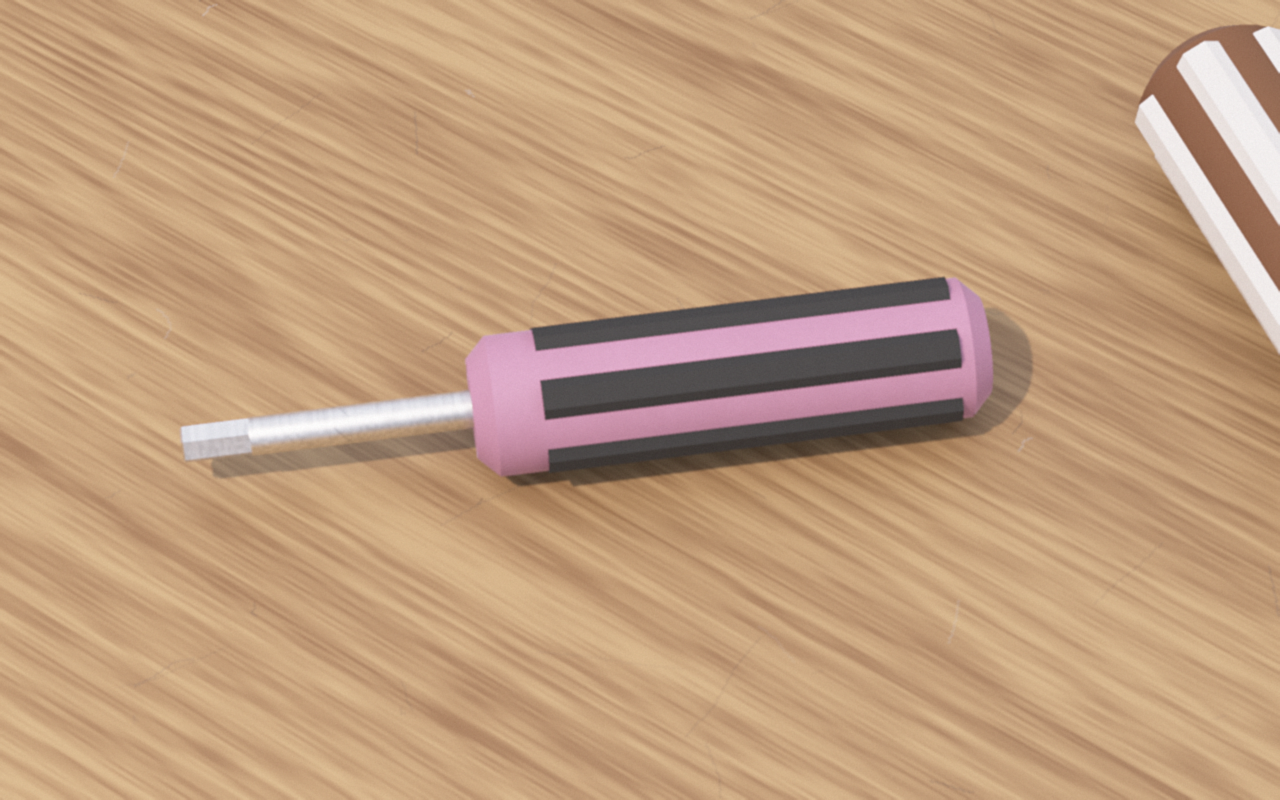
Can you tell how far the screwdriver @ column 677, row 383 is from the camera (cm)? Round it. Approx. 61 cm
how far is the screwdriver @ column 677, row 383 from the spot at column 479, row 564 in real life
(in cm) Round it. Approx. 4 cm
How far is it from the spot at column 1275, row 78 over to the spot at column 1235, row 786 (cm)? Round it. Approx. 11 cm
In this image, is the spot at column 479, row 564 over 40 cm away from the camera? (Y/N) Y
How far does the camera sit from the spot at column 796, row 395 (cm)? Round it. Approx. 61 cm
